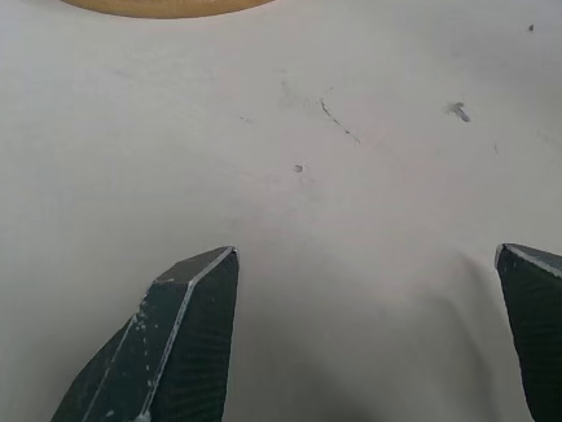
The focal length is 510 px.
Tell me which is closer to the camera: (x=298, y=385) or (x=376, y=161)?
(x=298, y=385)

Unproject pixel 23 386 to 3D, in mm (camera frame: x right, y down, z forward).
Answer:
(-50, 34, 102)

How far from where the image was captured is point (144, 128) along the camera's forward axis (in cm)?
15.1

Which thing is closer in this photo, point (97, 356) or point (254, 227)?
point (97, 356)

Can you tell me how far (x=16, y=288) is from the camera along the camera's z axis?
116 mm

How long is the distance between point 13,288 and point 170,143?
54 mm

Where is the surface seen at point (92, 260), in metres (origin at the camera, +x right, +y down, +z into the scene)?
(-0.043, 0.011, 0.120)

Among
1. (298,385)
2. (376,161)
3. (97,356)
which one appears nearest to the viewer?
(97,356)

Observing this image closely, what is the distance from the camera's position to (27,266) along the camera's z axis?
0.393 ft

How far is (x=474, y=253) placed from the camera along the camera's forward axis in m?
0.119

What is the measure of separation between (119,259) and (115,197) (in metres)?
0.019

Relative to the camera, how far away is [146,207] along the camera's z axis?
0.427 ft

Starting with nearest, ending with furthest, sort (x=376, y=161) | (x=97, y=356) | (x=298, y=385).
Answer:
(x=97, y=356)
(x=298, y=385)
(x=376, y=161)

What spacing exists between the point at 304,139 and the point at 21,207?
7.4cm

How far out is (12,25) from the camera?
0.627 ft

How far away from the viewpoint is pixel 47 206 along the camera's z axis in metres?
0.131

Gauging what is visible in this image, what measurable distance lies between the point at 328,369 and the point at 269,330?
15 millimetres

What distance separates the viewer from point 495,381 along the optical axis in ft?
0.323

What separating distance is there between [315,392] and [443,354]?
0.028 meters

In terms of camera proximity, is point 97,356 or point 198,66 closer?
point 97,356

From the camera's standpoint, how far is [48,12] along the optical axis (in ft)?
0.645

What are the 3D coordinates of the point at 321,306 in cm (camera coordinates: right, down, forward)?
(0.9, 2.1, 11.1)

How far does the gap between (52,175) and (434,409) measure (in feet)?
0.357
